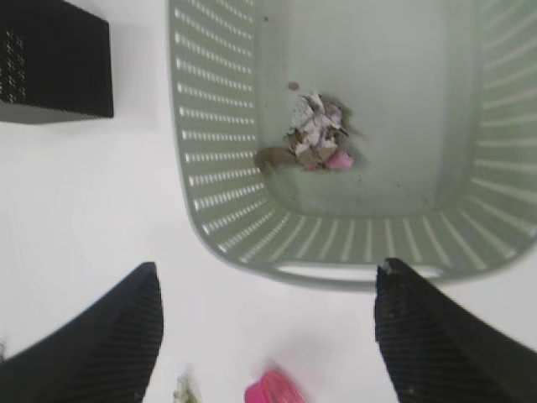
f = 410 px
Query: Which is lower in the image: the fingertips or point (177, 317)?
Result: point (177, 317)
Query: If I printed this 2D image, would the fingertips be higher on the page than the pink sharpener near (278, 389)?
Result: yes
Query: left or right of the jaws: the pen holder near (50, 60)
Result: left
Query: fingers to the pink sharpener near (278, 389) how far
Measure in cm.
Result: 17.0 cm
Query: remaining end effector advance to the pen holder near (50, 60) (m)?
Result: 0.153 m
